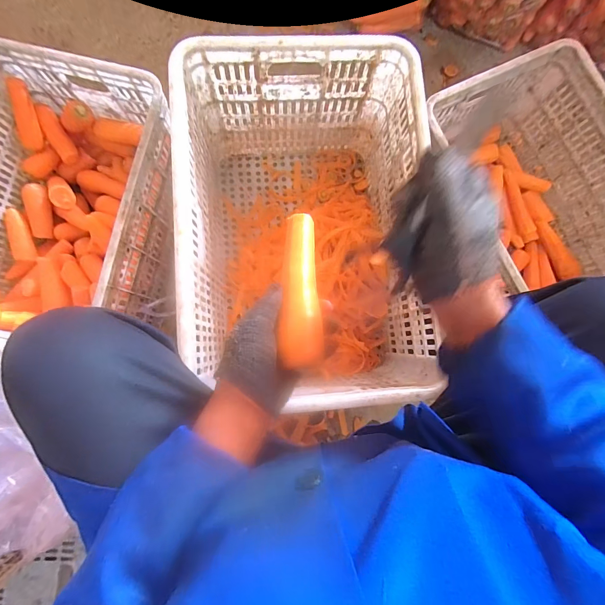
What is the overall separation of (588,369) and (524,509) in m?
0.14

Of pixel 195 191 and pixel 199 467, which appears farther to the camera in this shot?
pixel 195 191

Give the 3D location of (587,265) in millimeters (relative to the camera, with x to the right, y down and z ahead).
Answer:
(711, -92, 821)

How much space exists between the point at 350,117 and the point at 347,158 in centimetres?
12.6

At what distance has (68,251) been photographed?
28.59 inches

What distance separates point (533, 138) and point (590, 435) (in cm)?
85.3

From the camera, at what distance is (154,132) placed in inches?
23.38

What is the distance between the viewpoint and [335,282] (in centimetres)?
74.6

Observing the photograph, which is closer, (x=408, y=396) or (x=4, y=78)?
(x=408, y=396)

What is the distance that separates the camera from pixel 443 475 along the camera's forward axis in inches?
9.12

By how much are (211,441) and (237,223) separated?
0.62 meters

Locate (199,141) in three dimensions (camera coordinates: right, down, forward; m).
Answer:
(-0.203, -0.316, 0.646)

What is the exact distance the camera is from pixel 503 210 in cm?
83.7

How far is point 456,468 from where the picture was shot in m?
0.24

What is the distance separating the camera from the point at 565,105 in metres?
0.71

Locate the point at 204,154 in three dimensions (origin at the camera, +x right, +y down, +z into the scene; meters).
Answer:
(-0.205, -0.311, 0.691)

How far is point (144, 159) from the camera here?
1.909ft

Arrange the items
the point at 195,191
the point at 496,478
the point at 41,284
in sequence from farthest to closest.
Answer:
the point at 41,284, the point at 195,191, the point at 496,478

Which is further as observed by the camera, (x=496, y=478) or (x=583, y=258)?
(x=583, y=258)

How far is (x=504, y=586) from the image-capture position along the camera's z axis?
16.0 centimetres

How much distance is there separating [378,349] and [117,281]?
58.6cm

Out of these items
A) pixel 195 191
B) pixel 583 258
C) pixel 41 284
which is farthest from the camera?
pixel 583 258

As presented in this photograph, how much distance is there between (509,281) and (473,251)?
412 millimetres
